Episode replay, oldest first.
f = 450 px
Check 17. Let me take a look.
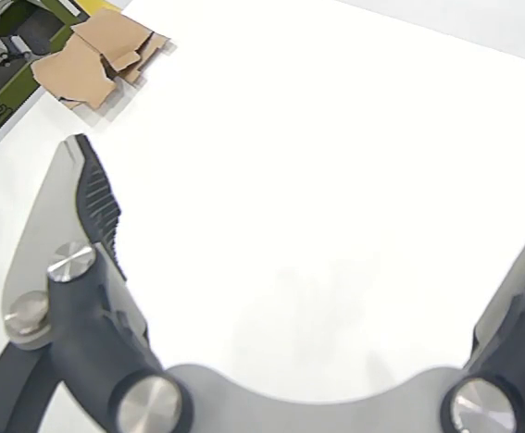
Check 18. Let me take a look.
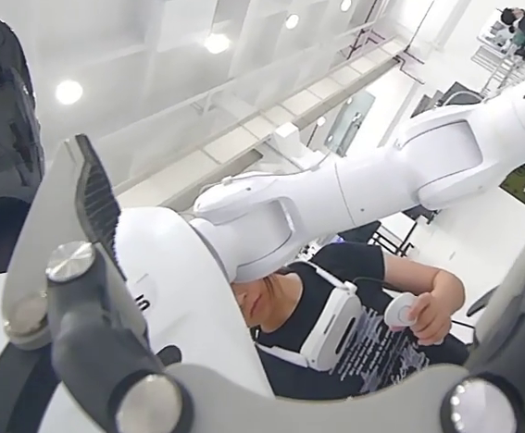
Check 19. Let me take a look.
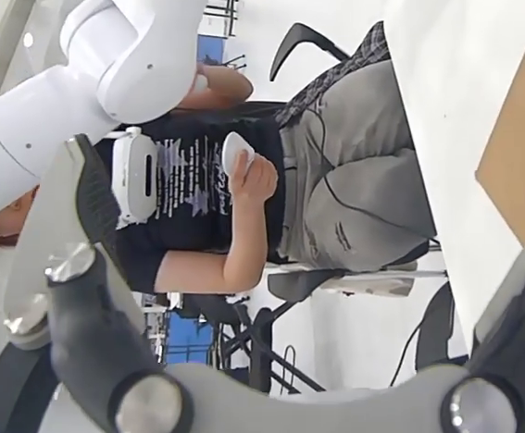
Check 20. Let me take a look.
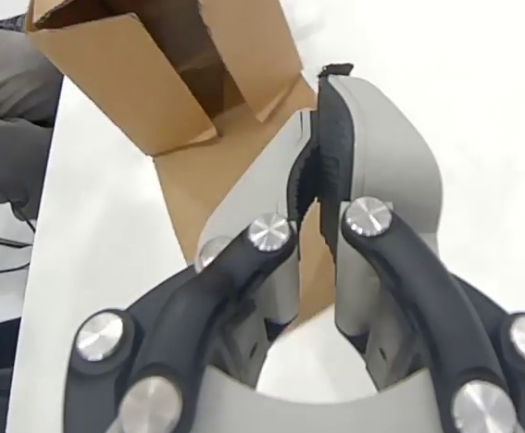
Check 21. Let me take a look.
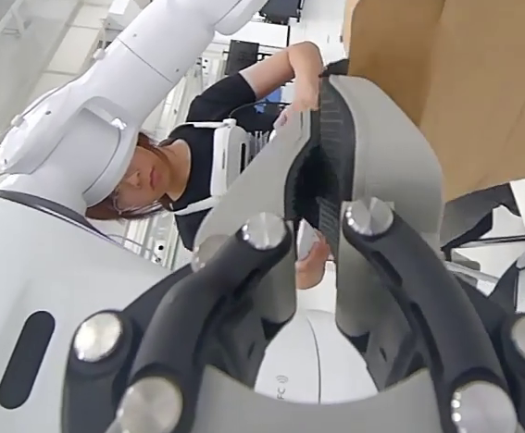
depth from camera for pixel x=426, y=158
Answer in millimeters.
95 millimeters
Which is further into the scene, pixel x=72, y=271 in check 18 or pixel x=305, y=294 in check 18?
pixel x=305, y=294 in check 18
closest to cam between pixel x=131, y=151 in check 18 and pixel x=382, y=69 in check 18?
pixel x=131, y=151 in check 18
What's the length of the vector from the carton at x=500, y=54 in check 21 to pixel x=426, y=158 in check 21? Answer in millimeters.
63 millimeters
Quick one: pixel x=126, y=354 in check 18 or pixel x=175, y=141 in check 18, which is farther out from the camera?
pixel x=175, y=141 in check 18
